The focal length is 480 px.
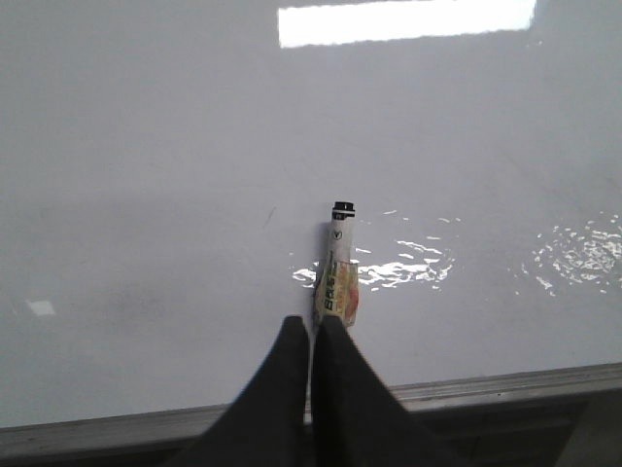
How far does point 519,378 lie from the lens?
34.0 cm

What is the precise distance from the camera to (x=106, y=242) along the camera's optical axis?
0.315 metres

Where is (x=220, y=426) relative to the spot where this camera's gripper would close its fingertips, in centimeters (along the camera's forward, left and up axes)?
(-4.7, 1.3, 0.3)

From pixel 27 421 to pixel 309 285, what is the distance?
0.642 ft

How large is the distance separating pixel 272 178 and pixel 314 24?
11.4cm

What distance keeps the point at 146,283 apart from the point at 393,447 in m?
0.279

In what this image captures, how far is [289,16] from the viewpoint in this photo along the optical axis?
34.2cm

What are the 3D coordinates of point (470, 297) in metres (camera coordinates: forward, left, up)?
(0.342, -0.113, -0.059)

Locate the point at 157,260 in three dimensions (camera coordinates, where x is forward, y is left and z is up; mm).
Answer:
(318, 102, -31)

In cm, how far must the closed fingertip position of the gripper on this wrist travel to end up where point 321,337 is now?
1.8

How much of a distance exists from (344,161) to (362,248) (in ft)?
0.206

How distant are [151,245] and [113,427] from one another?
0.116 metres

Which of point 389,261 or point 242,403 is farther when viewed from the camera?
point 389,261

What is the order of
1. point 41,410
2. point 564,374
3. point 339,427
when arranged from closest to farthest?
point 339,427
point 41,410
point 564,374

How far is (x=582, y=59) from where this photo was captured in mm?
363

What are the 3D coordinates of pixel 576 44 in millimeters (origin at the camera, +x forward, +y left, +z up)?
(364, -199, 128)

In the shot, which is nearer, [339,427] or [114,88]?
[339,427]

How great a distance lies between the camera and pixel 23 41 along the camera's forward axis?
1.048 feet

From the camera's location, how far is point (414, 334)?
335mm

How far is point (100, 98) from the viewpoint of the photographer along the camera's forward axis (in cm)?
32.2

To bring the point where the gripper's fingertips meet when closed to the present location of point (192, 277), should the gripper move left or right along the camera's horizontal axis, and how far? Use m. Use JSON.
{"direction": "left", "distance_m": 0.079}

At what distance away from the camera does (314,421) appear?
101 mm

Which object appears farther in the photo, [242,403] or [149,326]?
[149,326]

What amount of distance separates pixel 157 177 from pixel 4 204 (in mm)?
96

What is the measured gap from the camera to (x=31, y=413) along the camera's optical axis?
0.303 metres

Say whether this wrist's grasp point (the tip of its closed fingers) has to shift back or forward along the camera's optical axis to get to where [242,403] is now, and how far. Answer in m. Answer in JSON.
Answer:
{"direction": "back", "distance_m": 0.041}

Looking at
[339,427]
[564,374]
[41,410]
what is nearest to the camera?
[339,427]
